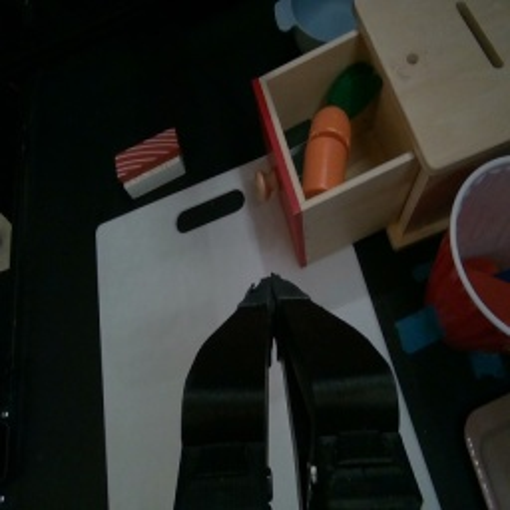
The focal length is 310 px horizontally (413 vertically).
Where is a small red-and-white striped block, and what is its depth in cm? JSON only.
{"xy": [146, 158], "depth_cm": 36.1}
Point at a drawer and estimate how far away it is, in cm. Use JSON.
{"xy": [351, 212], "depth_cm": 27.1}
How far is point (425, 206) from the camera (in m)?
0.28
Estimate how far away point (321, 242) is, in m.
0.29
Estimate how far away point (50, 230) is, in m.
0.39
